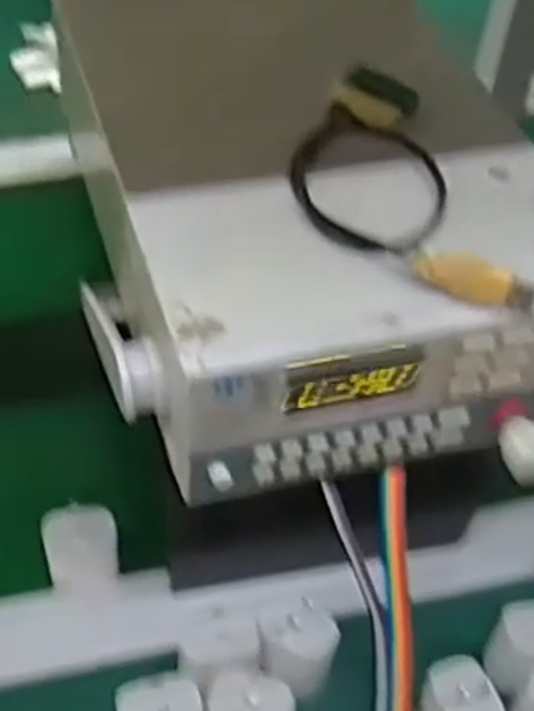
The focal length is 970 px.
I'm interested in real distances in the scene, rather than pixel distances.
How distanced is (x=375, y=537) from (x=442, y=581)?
14.1 cm

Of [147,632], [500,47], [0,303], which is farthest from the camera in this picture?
[500,47]

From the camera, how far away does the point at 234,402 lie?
41.6 cm

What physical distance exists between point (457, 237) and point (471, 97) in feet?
0.360

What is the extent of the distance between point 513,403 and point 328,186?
13.9 centimetres

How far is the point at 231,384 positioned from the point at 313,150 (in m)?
0.161

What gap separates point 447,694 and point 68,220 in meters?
0.455

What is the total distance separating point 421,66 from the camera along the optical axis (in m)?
0.537

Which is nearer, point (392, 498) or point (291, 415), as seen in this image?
point (291, 415)

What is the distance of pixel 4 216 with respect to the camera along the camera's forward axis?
2.437 feet

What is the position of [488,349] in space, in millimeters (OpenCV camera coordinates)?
(97, -2, 440)

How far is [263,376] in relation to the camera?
0.413m

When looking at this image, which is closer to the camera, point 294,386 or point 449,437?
point 294,386

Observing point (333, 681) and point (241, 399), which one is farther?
point (333, 681)

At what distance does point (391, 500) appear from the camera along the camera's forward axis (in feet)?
1.604

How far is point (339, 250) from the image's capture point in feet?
1.452

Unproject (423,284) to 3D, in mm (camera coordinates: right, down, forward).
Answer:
(67, -30, 427)

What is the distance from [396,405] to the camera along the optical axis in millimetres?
453

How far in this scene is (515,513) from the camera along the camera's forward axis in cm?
62.0

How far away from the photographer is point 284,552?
57.8 centimetres

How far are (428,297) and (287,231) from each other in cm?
7.3

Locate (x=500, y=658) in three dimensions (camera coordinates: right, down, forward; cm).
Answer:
(12.4, 16.2, 51.2)

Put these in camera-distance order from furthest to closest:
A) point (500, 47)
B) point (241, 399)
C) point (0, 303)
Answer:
point (500, 47) > point (0, 303) > point (241, 399)
